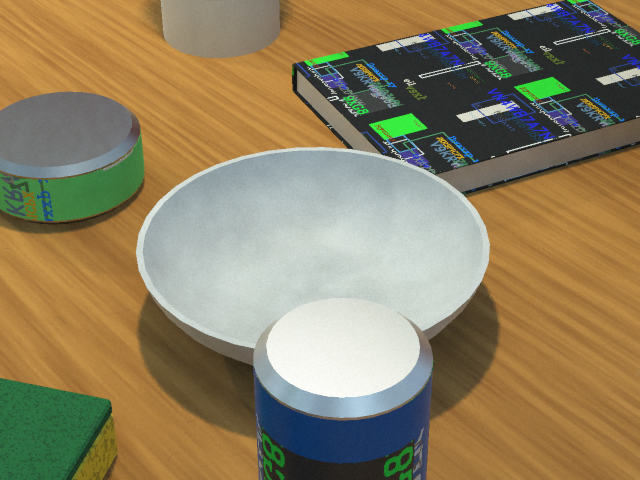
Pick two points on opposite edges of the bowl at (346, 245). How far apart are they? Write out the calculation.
True size ~ 15.8 cm
Endpoints: (141, 275), (484, 225)
Apparent size = sqrt((484 - 141)**2 + (275 - 225)**2) = 347 px
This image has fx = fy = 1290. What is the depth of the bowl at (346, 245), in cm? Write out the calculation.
Distance = focal length * true size / apparent size = 1290 * 15.8 / 347 = 58.7 cm
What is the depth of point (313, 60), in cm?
76.8
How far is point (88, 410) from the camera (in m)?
0.51
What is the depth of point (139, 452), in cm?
53.0
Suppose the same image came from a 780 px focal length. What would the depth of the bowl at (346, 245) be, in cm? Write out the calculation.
Distance = focal length * true size / apparent size = 780 * 15.8 / 347 = 35.5 cm
